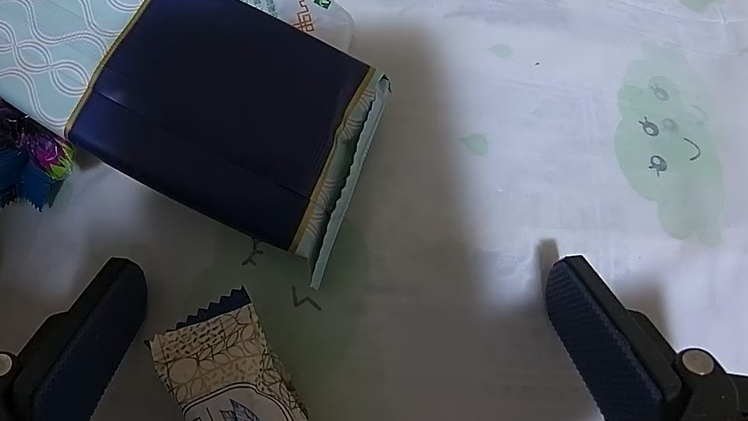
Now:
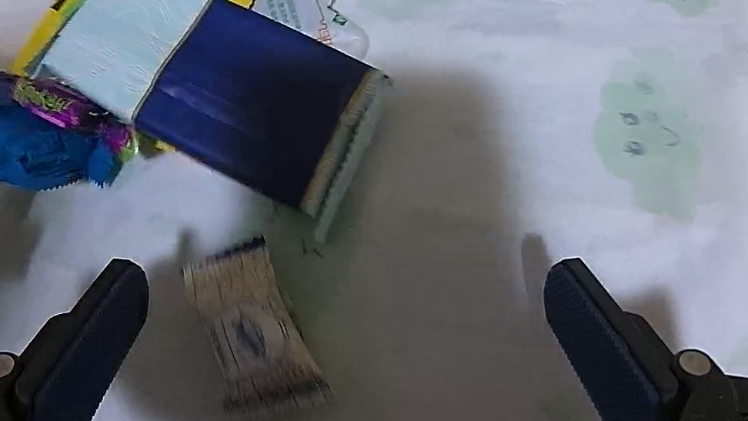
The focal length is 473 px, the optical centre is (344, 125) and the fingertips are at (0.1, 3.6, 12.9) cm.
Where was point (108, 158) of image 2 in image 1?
[45, 177]
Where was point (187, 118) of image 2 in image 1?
[137, 131]
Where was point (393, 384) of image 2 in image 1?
out of view
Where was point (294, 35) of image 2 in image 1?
[270, 22]
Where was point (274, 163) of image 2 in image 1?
[253, 190]
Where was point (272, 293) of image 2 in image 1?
[266, 367]
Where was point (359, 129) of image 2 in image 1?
[358, 145]
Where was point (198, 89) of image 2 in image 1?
[150, 93]
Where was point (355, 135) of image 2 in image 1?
[353, 153]
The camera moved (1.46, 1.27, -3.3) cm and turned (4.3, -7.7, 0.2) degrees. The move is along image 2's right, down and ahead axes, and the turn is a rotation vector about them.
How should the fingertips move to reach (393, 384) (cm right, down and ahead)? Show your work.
In image 1: out of view, so can't triangulate
Depth by eye ≈ 11.1 cm
Right of the camera ≈ 1.3 cm
Down from the camera ≈ 6.8 cm
From the fingertips = (right, down, depth) - fingertips = (1.3, 6.8, 11.1) - (0.1, 3.6, 12.9) = (1.2, 3.2, -1.8) cm
Between the fingers? no
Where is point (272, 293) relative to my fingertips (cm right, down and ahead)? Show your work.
In image 1: (266, 367)
Lens distortion: too large to triangulate
Depth by eye ≈ 11.8 cm
Right of the camera ≈ -1.9 cm
Down from the camera ≈ 4.4 cm
From the fingertips = (right, down, depth) - fingertips = (-1.9, 4.4, 11.8) - (0.1, 3.6, 12.9) = (-2.0, 0.8, -1.1) cm
Between the fingers? maybe
